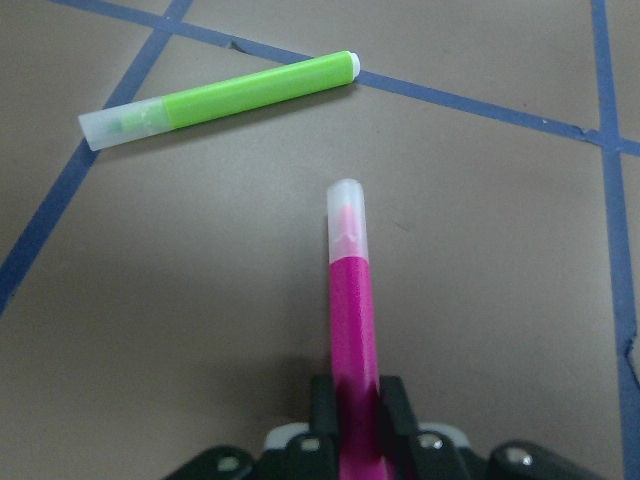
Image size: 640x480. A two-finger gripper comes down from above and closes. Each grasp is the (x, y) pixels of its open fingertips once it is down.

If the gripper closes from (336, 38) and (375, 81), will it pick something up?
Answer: No

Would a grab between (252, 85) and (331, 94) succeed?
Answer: No

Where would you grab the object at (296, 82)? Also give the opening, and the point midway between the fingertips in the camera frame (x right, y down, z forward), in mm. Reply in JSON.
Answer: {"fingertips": [[219, 79], [246, 132]], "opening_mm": 36, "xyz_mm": [-42, -64, 221]}

